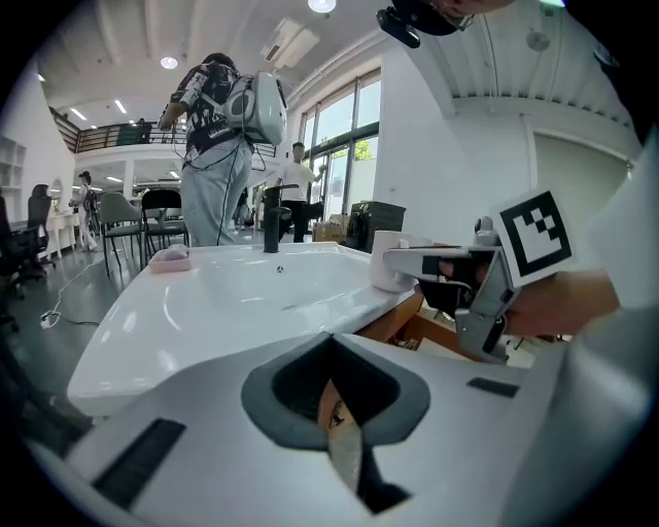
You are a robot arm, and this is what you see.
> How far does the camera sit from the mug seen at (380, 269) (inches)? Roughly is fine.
9 in.
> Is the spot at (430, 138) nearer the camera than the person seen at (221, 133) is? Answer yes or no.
No.
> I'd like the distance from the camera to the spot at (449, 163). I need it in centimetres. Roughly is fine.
155 cm.
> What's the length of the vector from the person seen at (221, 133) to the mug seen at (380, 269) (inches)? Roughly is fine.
33 in.
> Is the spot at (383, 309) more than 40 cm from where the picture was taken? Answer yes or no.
No.
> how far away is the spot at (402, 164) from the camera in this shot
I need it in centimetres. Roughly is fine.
206 cm.
